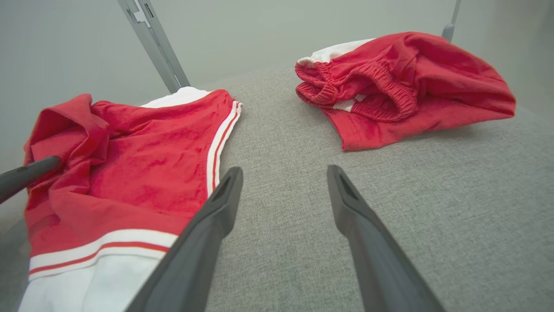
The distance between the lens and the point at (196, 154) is 0.231 m.
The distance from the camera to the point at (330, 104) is 0.237 m.
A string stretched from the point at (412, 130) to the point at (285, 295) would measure 0.171 m.
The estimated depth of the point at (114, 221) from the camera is 0.153 m.
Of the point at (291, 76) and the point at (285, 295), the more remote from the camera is the point at (291, 76).
